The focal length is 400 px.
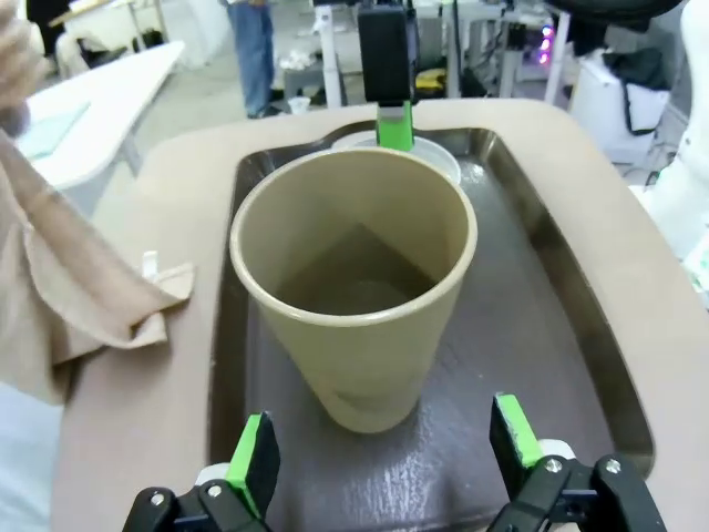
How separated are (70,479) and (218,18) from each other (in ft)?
11.826

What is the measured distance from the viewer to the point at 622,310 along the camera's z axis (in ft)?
0.963

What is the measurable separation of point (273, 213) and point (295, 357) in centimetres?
5.9

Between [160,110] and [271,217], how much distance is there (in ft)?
9.313

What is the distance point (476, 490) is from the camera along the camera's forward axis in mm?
216

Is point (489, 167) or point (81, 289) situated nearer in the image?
point (81, 289)

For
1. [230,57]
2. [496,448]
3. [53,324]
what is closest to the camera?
[496,448]

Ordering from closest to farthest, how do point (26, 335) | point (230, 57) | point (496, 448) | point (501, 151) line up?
point (496, 448), point (26, 335), point (501, 151), point (230, 57)

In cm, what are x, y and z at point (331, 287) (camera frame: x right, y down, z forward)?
(-1.2, 0.8, 21.7)

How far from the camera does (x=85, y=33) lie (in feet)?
7.475

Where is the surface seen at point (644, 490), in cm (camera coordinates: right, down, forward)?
(6.9, 5.2, 6.8)

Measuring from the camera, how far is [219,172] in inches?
17.24

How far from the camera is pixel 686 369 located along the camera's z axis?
0.824 ft

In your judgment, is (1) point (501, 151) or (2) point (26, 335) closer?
(2) point (26, 335)

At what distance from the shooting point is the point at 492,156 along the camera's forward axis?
411mm

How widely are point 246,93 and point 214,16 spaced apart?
4.998 feet

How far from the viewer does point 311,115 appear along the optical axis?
1.671 feet

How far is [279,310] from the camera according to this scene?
118mm

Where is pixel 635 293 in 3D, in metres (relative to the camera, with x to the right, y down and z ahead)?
(0.254, 0.019, 0.303)

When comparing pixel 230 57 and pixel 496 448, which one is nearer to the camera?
pixel 496 448

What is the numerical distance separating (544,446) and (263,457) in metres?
0.085

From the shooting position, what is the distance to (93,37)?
2361mm

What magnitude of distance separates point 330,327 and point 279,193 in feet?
0.233
